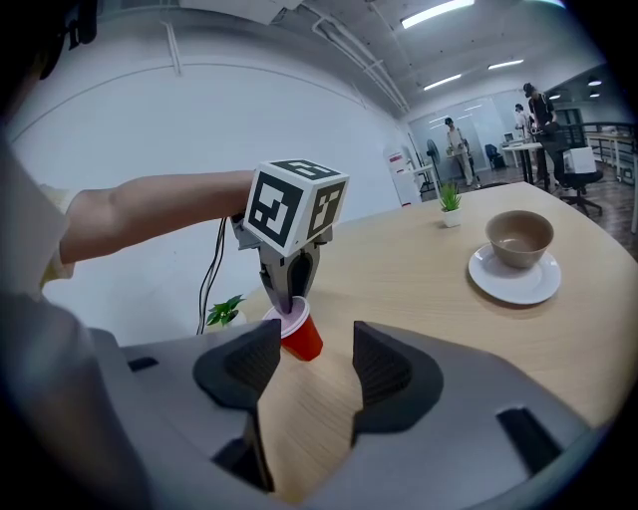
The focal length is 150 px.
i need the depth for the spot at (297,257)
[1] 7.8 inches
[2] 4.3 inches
1
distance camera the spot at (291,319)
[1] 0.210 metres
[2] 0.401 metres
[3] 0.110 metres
1
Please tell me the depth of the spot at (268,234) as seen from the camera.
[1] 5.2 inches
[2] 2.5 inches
1
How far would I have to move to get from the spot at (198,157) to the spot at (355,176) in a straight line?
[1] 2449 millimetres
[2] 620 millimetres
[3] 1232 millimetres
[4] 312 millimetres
3
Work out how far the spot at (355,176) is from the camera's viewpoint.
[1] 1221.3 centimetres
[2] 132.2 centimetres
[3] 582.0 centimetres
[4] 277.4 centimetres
2
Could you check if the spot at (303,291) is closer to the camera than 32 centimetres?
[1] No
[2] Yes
2
